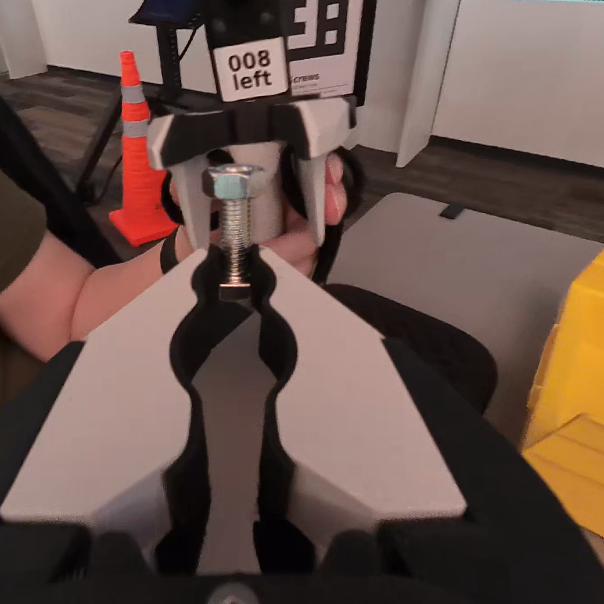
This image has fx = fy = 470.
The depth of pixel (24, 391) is 0.08 m.
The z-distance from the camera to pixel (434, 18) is 2.21 m.
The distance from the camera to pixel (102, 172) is 2.38 m.
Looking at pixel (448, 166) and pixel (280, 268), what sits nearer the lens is pixel (280, 268).
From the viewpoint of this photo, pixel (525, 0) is 2.31 m away.
